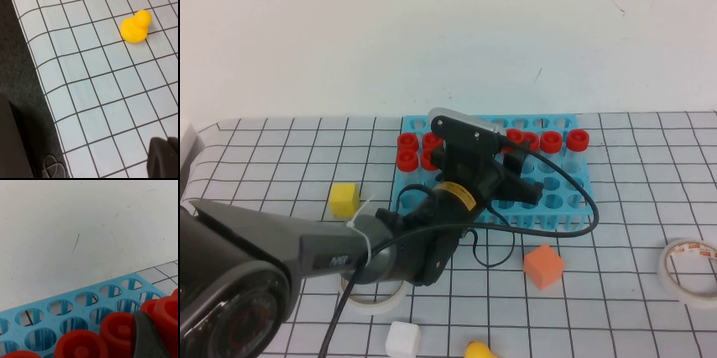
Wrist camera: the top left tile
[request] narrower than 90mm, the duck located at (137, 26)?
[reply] Yes.
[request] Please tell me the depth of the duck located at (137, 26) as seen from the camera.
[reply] The duck located at (137, 26) sits about 375mm away.
